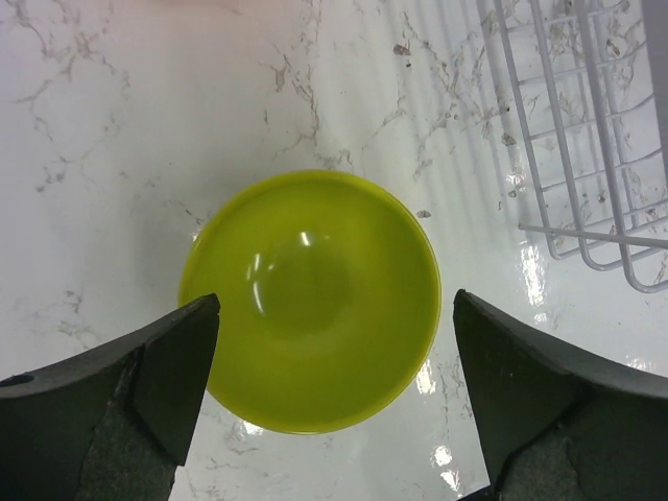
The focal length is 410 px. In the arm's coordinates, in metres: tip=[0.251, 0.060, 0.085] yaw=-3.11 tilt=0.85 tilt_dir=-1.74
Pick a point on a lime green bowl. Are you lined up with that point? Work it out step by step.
Lime green bowl: pixel (316, 261)
Where the gripper would land if lowered straight down: (309, 281)
Offset right in the picture ≈ 0.004 m
Offset up in the picture ≈ 0.011 m
Picture right, in the arm's axes = (cos(yaw), sin(yaw)) = (cos(-3.11), sin(-3.11)) = (-1.000, -0.032)
Picture up, in the arm's axes = (-sin(yaw), cos(yaw)) = (0.032, -1.000)
Move = offset right × picture right + offset up × picture up = 0.004 × (-1.000, -0.032) + 0.011 × (0.032, -1.000) = (-0.004, -0.011) m
New position = tip + move = (0.251, 0.060) + (-0.004, -0.011) = (0.247, 0.049) m
Length of the move = √((-0.004)² + (-0.011)²) = 0.012 m
Lined up (within 0.02 m)? 0.012 < 0.02, so yes
